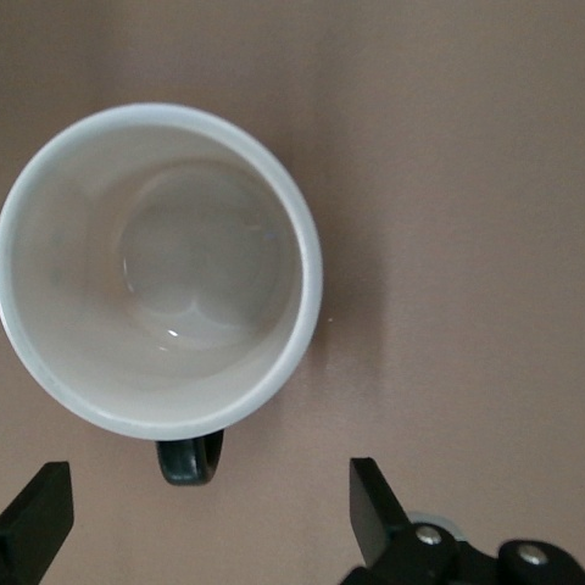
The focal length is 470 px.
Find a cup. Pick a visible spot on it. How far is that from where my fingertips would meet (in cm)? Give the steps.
Where the fingertips would meet: at (212, 466), depth ≈ 16.4 cm
Cup: at (157, 255), depth ≈ 22.0 cm
Forward = object depth - fingertip depth = 22.0 - 16.4 = 5.6 cm
Right of the fingertips ≈ -2.9 cm
Down from the fingertips ≈ -7.8 cm
Straight-line distance = sqrt(forward^2 + right^2 + down^2) = sqrt(5.6^2 + (-2.9)^2 + (-7.8)^2) = 10.0 cm
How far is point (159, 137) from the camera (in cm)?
15.9
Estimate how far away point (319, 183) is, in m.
0.209
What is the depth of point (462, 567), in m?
0.098
